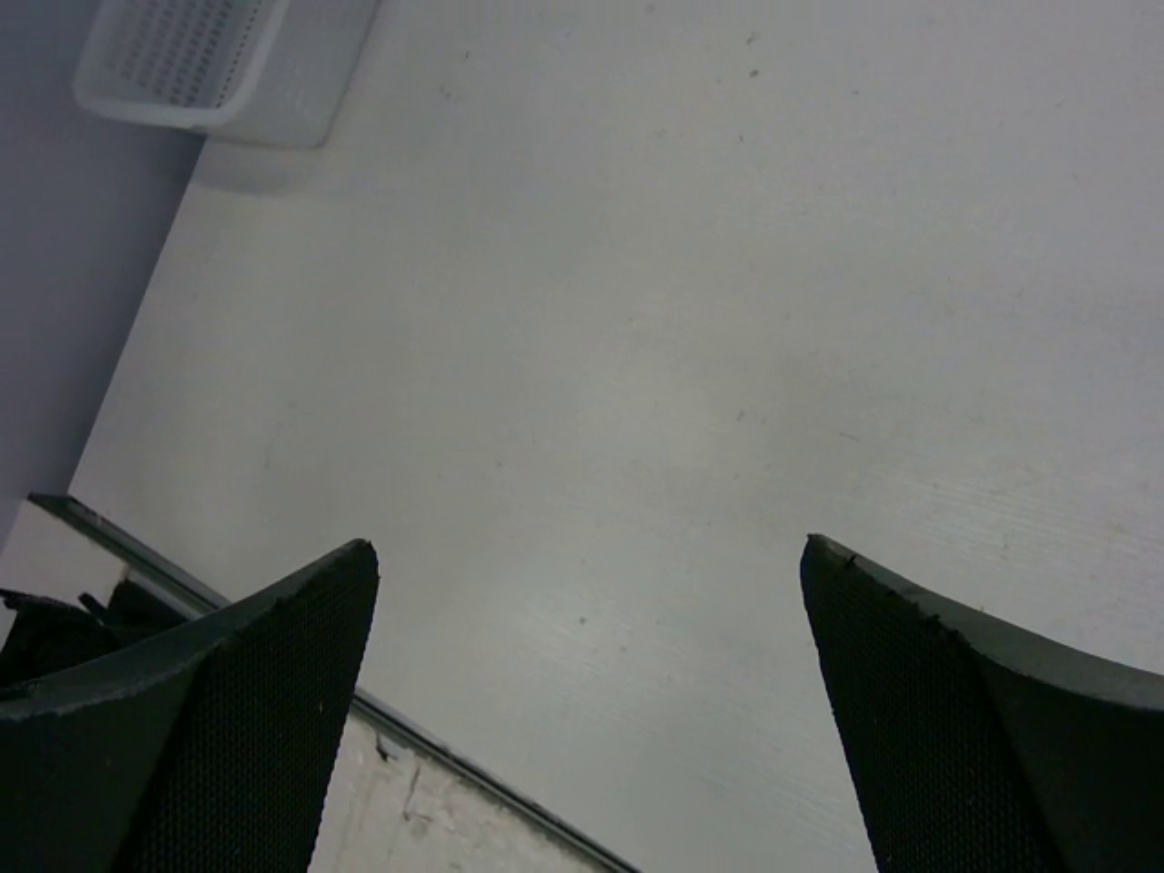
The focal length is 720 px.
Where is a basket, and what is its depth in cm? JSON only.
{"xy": [251, 71], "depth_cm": 53.9}
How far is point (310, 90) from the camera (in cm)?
60.1
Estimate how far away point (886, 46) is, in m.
0.434
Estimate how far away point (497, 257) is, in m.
0.534
